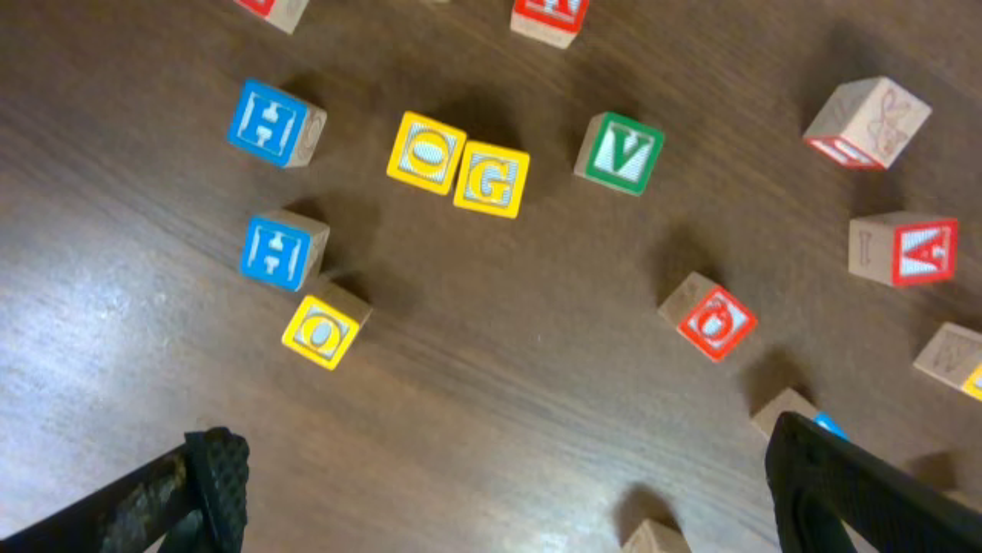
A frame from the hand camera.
> Pick the item nearer the photo's left edge: the green-faced cube at (x=622, y=143) or the yellow cube at (x=427, y=148)?
1. the green-faced cube
2. the yellow cube
2.
> If the image is cropped to the columns between its left edge and the yellow cube at (x=427, y=148)'s center, is the green-faced cube at (x=622, y=143)'s center inside the crop?
1. no
2. yes
1.
